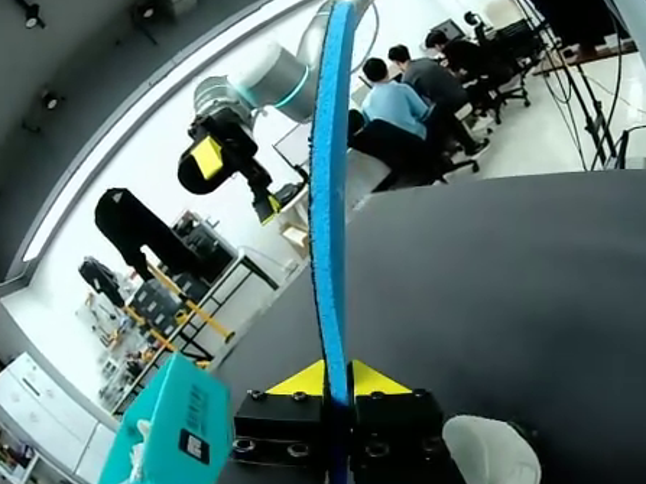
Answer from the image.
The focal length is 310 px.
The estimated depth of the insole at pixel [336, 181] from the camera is 0.08m.
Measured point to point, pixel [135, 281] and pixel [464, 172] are 3.38m apart.
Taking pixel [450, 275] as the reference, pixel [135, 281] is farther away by 2.39m.
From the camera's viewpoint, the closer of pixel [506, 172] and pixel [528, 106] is pixel [506, 172].
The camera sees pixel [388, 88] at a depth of 2.12m.
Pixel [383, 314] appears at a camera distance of 0.45m.
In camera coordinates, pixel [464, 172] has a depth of 2.37m.
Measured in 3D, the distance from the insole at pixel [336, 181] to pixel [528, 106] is 3.29m.
